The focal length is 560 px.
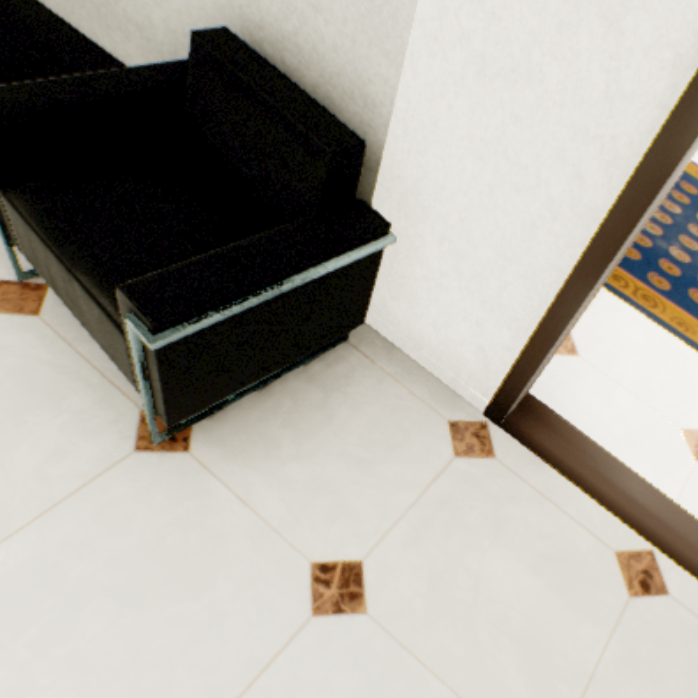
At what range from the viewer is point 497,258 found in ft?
5.80

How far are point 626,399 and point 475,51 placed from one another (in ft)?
5.04

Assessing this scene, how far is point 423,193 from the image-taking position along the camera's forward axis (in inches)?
72.7

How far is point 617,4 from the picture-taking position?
1.25 meters

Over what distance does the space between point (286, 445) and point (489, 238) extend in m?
0.94

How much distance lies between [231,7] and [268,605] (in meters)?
1.89

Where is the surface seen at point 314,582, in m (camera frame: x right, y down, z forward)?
(-0.10, 0.69, 1.62)

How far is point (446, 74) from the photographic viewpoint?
1602 mm

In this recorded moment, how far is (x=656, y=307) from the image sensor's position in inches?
109

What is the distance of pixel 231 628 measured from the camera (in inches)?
59.3

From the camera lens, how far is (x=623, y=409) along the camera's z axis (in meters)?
2.27

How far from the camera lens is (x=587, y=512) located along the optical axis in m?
1.92

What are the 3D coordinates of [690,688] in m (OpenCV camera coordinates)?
(1.06, 1.06, 1.55)

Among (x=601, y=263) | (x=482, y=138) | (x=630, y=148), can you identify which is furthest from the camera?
(x=482, y=138)

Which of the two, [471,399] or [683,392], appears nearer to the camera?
[471,399]

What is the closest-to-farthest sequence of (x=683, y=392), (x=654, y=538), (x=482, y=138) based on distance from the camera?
(x=482, y=138)
(x=654, y=538)
(x=683, y=392)

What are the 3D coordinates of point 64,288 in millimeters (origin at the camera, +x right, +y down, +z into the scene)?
(-838, -168, 1825)

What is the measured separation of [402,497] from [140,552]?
804mm

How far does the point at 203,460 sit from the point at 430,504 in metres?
0.75

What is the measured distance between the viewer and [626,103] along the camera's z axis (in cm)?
132

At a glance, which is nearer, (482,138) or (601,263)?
(601,263)

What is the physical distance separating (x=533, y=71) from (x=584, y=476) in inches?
53.9

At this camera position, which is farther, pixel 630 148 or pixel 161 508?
pixel 161 508
